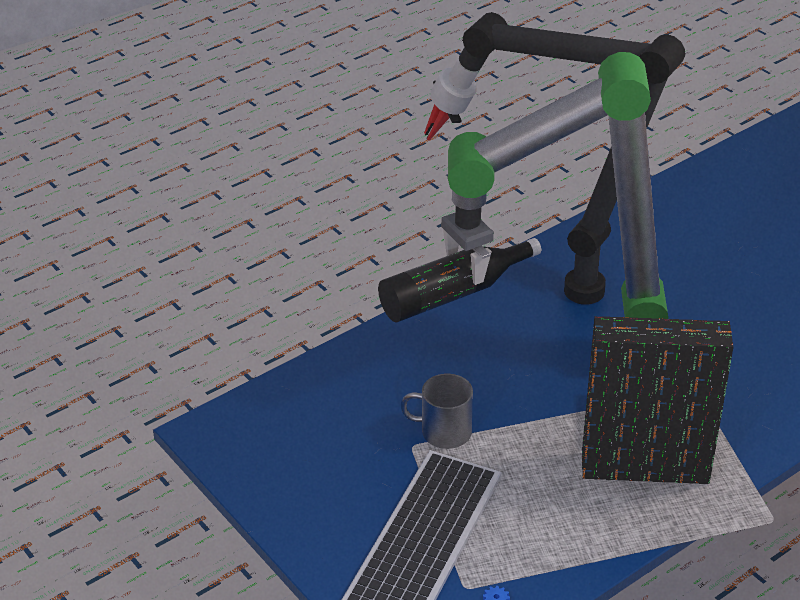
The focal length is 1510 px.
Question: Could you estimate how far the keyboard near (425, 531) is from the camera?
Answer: Roughly 2.42 m

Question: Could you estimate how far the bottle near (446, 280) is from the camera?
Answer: Roughly 2.55 m

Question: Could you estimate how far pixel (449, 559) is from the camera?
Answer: Roughly 2.38 m

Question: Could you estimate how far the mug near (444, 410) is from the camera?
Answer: Roughly 2.52 m

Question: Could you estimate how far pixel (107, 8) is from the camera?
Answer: Roughly 5.33 m

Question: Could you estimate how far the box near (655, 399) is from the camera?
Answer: Roughly 2.39 m

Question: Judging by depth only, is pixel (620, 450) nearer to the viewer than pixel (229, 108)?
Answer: Yep

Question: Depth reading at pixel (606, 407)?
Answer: Roughly 2.41 m

